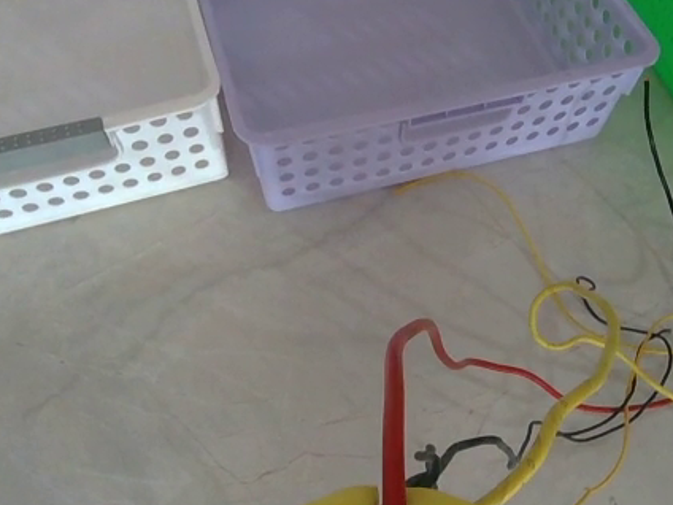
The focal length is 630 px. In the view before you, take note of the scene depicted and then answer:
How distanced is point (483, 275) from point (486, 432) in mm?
97

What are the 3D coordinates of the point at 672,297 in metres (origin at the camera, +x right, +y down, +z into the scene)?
(0.206, 0.027, 0.365)

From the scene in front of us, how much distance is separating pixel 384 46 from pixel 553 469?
0.324m

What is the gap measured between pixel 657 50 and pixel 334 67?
0.221m

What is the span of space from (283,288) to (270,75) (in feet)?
0.573

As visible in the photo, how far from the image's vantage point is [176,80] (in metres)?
0.461

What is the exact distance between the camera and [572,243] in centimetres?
38.7

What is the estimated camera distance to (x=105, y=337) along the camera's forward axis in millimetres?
364

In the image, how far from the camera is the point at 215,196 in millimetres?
413

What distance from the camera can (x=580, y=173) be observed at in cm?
41.6

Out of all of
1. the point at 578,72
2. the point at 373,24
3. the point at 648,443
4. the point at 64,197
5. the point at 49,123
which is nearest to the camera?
the point at 648,443

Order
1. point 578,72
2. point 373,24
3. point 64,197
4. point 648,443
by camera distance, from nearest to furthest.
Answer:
point 648,443, point 578,72, point 64,197, point 373,24

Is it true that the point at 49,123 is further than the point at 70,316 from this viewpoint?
Yes

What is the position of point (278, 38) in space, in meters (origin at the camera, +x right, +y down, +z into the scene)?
(-0.043, -0.161, 0.485)

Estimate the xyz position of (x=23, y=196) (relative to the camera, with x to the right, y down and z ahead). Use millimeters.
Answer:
(-179, -32, 372)

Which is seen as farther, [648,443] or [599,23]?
[599,23]

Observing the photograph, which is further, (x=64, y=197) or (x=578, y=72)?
(x=64, y=197)

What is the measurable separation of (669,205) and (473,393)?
7.57 inches

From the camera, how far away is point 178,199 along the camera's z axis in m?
0.412

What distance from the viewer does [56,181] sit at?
369mm

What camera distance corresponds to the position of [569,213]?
0.399m

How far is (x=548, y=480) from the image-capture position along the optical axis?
0.312m

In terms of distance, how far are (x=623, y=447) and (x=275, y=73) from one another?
340 mm
